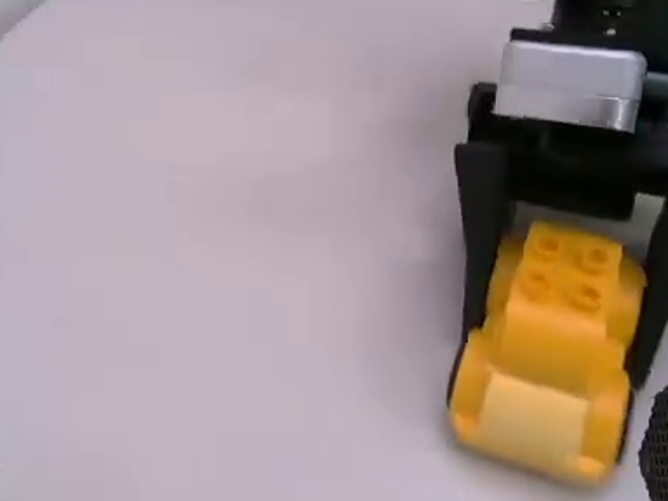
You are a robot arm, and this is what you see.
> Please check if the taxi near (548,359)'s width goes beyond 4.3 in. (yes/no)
No.
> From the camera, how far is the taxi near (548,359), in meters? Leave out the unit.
0.230
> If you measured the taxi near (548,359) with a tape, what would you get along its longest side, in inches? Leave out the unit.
3.6
